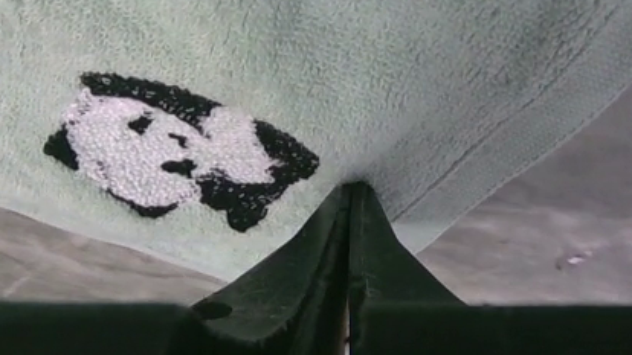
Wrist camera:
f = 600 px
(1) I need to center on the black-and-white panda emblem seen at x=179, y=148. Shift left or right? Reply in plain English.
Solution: To grasp the black-and-white panda emblem seen at x=179, y=148, the jaws have to slide left.
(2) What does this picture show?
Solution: A dark gripper is at a pale green towel with a black-and-white panda design, which lies on a greyish surface.
